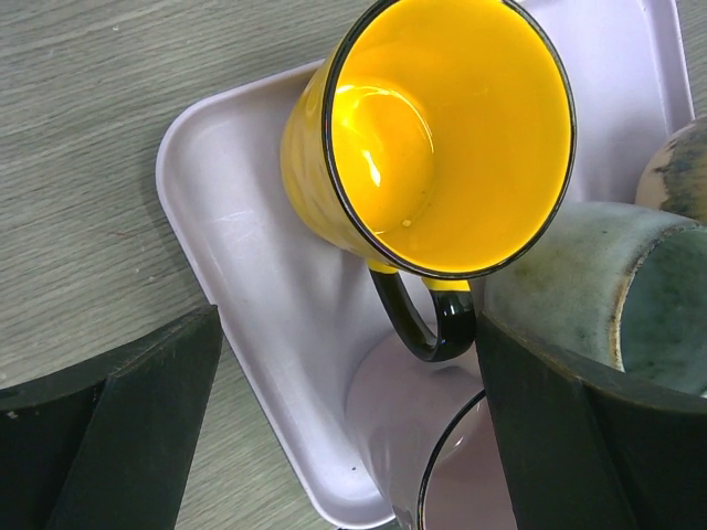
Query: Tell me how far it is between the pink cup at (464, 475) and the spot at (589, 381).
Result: 16.3 cm
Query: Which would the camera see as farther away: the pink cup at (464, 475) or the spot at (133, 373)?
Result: the pink cup at (464, 475)
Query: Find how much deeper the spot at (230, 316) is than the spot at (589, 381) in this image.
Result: 11.0 cm
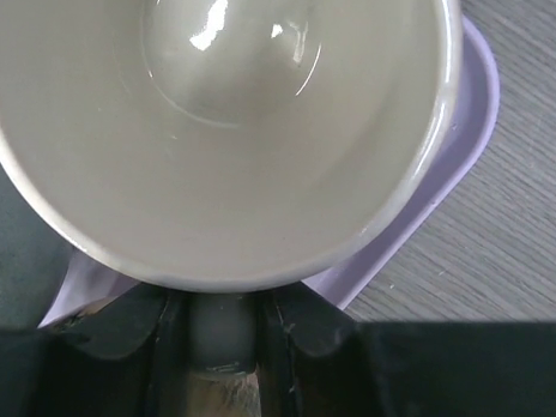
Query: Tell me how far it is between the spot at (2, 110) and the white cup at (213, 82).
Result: 6.4 cm
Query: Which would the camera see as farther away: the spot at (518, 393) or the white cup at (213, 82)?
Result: the white cup at (213, 82)
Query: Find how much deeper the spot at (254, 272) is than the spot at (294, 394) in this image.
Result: 2.2 cm
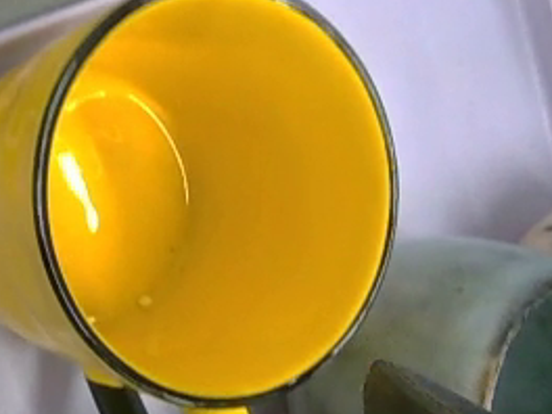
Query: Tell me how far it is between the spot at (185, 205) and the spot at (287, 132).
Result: 5.2 cm
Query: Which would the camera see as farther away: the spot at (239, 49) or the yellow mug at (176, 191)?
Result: the yellow mug at (176, 191)
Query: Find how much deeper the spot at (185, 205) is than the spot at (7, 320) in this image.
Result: 4.7 cm
